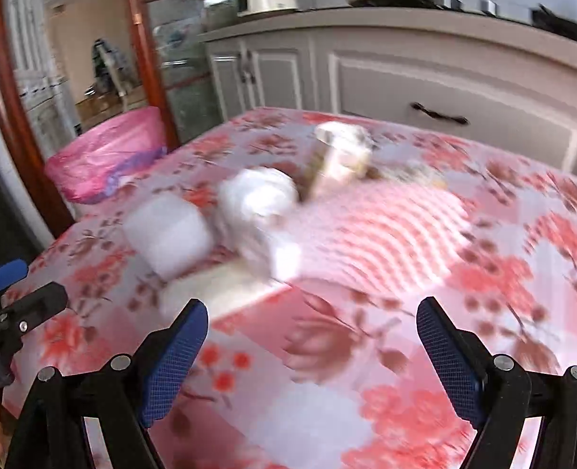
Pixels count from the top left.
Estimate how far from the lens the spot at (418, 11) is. Approx. 368 millimeters
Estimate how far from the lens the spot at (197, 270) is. Approx. 258 millimeters
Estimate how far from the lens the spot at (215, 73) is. Approx. 1181 millimeters
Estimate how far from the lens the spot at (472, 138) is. Approx. 457 millimeters
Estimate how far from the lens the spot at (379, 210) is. Approx. 160 millimeters
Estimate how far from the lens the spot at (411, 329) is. Approx. 183 millimeters
